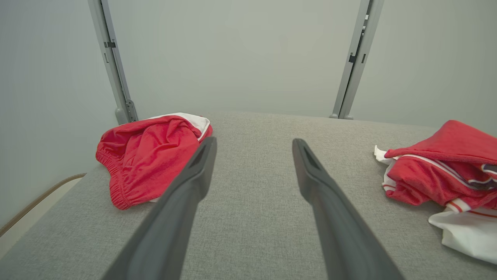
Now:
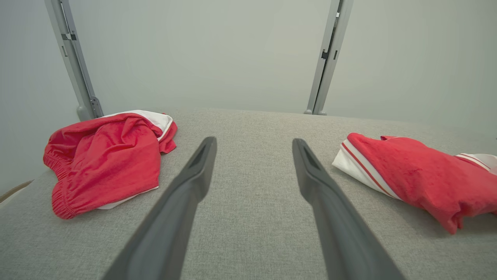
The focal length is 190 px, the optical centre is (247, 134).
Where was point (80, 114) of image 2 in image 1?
[118, 115]
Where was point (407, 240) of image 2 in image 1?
[446, 247]
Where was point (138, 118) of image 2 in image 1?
[180, 120]
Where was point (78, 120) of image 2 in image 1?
[117, 121]
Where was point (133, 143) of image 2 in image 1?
[177, 143]
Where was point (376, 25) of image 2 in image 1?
[407, 28]
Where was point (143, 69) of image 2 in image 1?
[174, 74]
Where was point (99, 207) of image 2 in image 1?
[151, 200]
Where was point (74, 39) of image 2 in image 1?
[114, 46]
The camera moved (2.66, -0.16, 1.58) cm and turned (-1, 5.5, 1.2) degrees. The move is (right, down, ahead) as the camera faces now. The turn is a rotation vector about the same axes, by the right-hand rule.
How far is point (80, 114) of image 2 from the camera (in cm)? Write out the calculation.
In image 1: (118, 115)
Lens distortion: small
Corrected for the turn = (118, 115) rotated by (1, -5.5, -1.2) degrees = (89, 113)
Parallax in x = 89 - 80 = 9 px, too small to triangulate
Depth by eye ≈ 71.4 cm
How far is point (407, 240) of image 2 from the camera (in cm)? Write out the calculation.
In image 1: (446, 247)
Lens distortion: too large to triangulate
Depth by eye ≈ 21.2 cm
